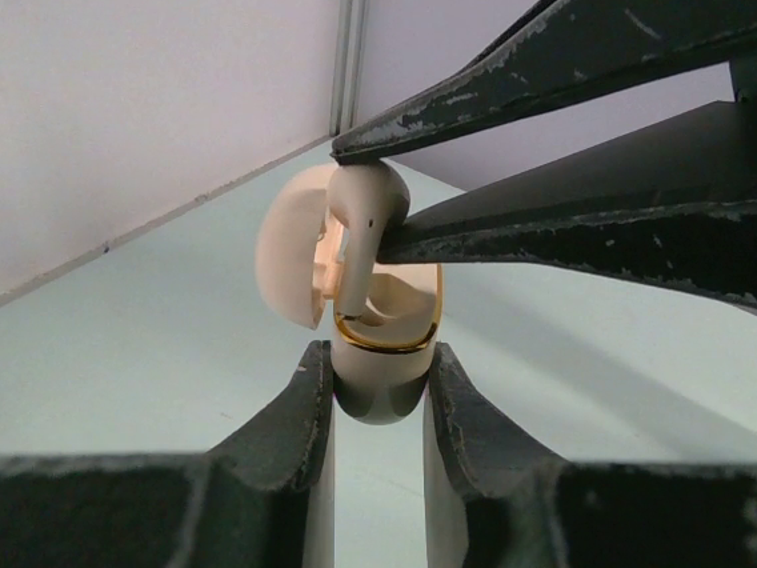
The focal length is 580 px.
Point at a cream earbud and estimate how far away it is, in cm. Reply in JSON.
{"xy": [335, 200], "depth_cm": 11.3}
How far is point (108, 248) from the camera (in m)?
0.61
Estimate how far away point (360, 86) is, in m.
0.87
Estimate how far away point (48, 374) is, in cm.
46.2
